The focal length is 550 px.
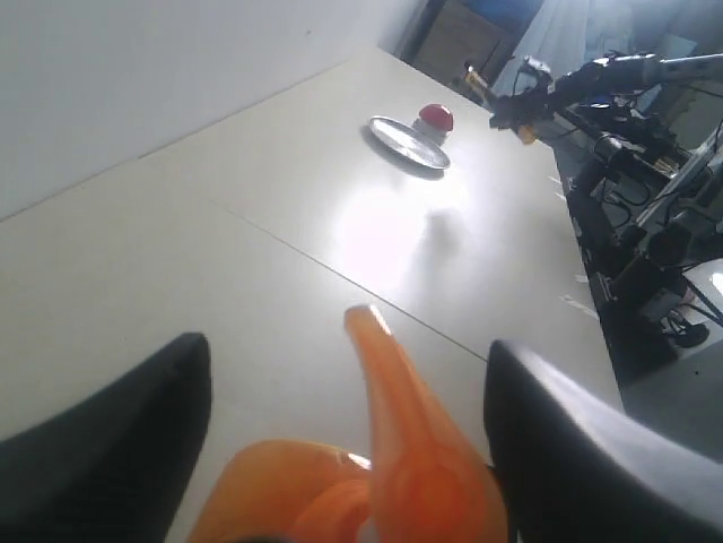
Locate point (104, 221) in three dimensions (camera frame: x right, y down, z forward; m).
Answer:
(-0.254, -0.025, 0.559)

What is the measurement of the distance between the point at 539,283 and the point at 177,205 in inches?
23.49

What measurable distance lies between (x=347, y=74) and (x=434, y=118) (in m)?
0.28

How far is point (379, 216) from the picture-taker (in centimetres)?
85.4

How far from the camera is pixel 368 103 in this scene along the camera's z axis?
1291mm

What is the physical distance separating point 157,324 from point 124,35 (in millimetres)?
268

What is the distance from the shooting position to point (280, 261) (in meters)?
0.64

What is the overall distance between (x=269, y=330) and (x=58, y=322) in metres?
0.18

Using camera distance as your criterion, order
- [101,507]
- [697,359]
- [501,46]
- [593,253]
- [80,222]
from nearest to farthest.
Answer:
[101,507] < [80,222] < [697,359] < [593,253] < [501,46]

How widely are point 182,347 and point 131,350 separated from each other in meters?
0.38

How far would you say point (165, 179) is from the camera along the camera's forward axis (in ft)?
2.19

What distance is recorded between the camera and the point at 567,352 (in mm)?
787

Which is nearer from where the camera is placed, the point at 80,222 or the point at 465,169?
the point at 80,222

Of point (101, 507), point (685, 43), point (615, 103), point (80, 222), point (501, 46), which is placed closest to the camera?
point (101, 507)

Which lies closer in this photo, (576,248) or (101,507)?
(101,507)

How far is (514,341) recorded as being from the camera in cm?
74.4

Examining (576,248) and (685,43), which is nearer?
(576,248)

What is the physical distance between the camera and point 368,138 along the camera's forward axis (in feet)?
3.63

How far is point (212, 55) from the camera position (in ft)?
2.37

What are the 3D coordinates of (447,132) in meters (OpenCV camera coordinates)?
(0.208, -0.265, 1.308)

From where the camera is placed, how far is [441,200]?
3.367ft

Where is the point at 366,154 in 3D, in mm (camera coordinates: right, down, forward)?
(14, -170, 1036)

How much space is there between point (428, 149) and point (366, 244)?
0.50 metres
